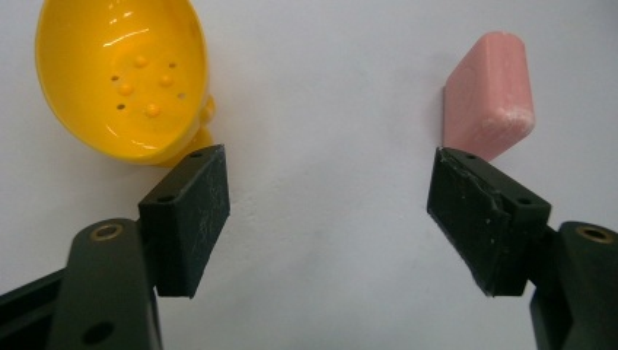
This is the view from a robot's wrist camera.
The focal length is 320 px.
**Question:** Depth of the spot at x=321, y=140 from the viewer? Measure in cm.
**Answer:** 20.6 centimeters.

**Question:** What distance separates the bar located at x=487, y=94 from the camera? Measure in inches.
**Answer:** 7.0 inches.

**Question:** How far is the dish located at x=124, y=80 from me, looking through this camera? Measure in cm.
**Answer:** 17.7 centimeters.

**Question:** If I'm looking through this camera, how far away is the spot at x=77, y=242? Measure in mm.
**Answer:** 69 millimeters.

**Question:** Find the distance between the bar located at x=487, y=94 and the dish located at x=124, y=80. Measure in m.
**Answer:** 0.206 meters.

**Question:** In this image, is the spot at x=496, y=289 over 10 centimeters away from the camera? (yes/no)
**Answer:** No.

